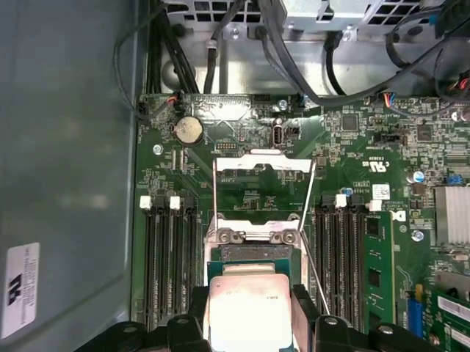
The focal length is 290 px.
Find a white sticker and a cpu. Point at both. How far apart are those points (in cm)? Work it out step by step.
White sticker: at (19, 290), depth ≈ 10.3 cm
Cpu: at (245, 307), depth ≈ 14.8 cm
Offset in the image plane ≈ 8.7 cm
Depth offset = 14.8 − 10.3 = 4.5 cm
Distance = √(offset in the image plane² + depth offset²) = √(8.7² + 4.5²) = 9.8 cm
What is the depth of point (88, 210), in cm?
15.3
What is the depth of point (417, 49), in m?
0.244
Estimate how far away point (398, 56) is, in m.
0.213
